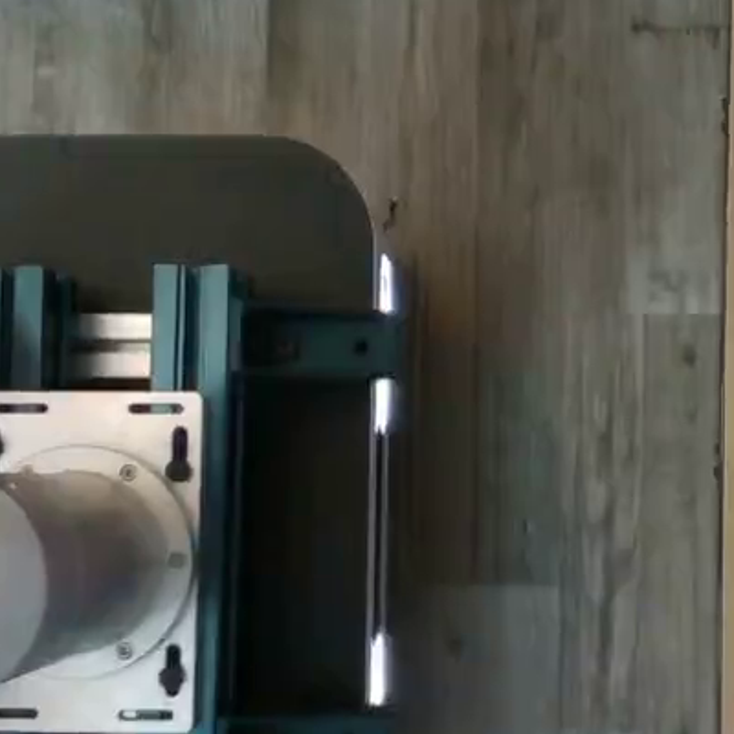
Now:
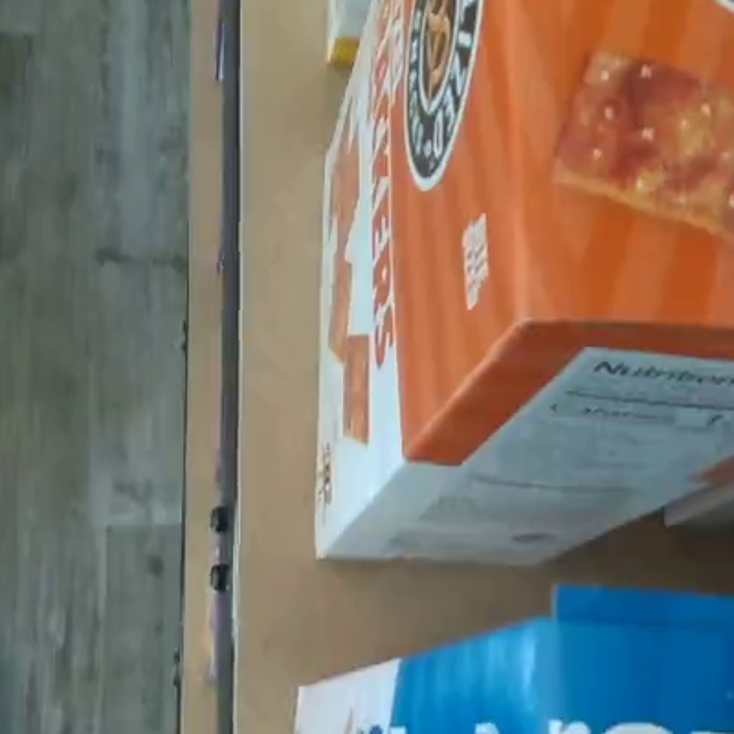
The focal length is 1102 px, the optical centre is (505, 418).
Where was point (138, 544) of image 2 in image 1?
[673, 332]
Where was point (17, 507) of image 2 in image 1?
[561, 294]
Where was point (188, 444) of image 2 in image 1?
[727, 233]
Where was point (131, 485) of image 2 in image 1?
[665, 274]
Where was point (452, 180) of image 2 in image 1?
out of view
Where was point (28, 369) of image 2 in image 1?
[568, 155]
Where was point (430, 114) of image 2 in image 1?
out of view
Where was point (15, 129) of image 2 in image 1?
out of view
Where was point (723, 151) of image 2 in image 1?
out of view
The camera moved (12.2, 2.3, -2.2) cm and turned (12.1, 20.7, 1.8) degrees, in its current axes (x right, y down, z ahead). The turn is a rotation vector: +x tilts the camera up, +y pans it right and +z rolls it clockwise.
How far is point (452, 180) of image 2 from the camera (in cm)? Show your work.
In image 1: out of view, so can't triangulate
Depth: about 18.7 cm
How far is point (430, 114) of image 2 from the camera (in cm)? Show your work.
In image 1: out of view, so can't triangulate
Depth: about 20.5 cm
